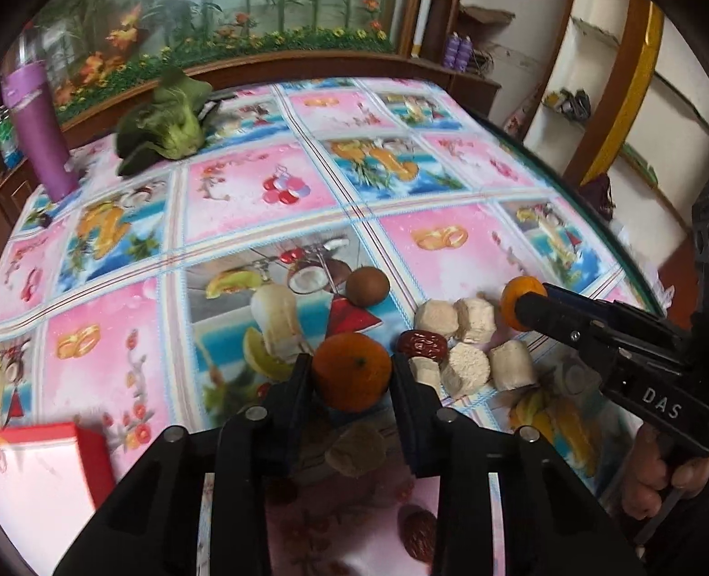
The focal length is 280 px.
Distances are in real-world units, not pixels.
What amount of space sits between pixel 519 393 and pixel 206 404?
0.182 meters

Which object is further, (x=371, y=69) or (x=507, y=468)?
(x=371, y=69)

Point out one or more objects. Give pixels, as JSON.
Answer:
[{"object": "red box", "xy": [44, 474]}]

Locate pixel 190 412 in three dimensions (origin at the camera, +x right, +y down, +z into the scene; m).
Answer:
(-0.085, 0.065, 0.117)

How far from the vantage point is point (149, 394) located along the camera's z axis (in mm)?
117

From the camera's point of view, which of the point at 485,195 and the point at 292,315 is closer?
the point at 292,315

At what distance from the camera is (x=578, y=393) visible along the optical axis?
0.476ft

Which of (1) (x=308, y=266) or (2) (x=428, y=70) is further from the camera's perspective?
(2) (x=428, y=70)

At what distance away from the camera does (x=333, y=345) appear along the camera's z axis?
0.352 feet

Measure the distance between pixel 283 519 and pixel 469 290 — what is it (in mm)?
181

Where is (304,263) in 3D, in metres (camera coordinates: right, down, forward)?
(-0.032, -0.016, 0.180)

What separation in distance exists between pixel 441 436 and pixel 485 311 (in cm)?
9.7

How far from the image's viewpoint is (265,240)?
187 mm

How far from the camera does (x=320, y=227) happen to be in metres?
0.200

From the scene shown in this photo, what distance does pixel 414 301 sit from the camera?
0.174 m

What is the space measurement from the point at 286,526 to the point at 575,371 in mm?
215

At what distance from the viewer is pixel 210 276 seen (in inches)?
6.50

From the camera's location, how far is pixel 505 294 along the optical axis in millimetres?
147
